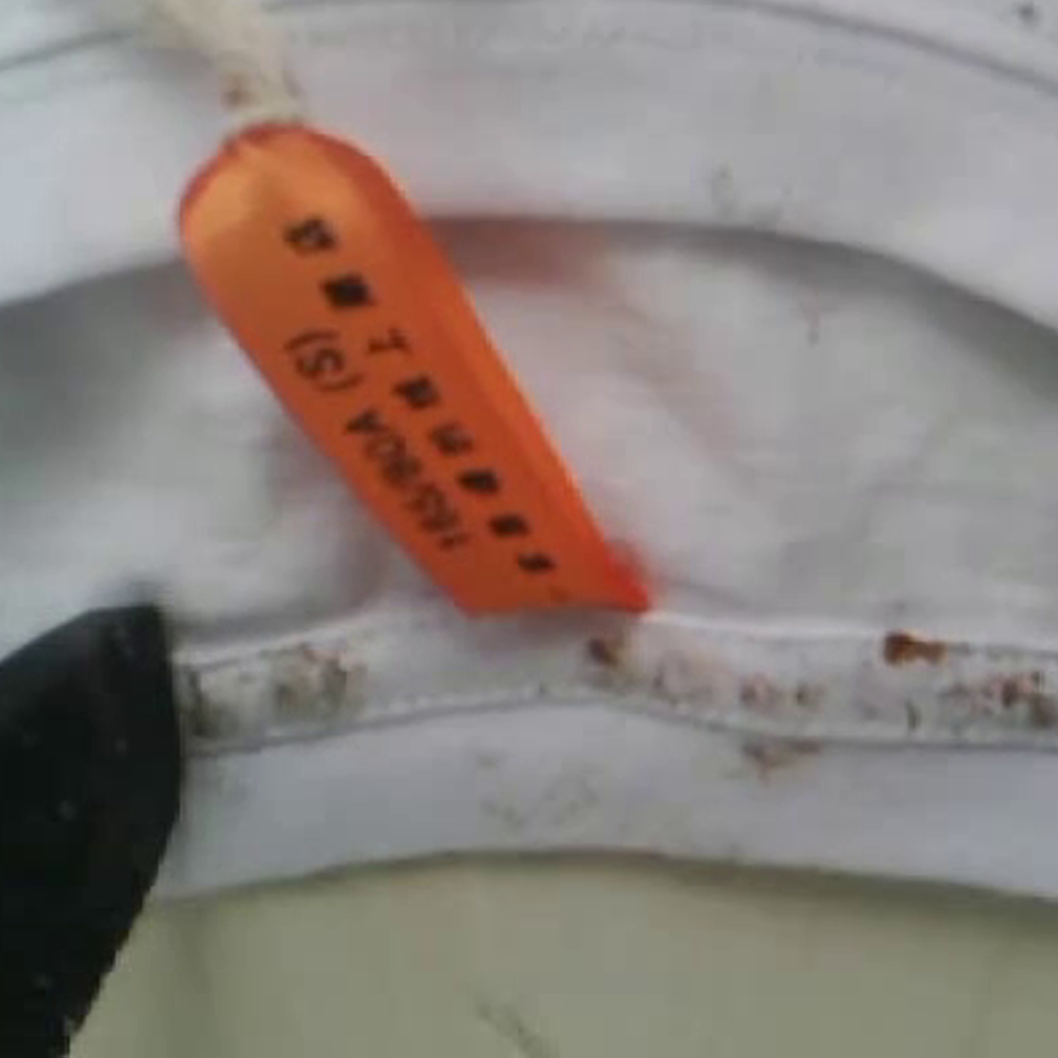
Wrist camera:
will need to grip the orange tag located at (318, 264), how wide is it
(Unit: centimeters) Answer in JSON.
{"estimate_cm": 1.6}

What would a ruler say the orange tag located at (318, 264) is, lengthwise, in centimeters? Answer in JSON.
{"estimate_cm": 4.9}

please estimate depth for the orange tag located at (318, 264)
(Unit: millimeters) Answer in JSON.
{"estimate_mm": 99}

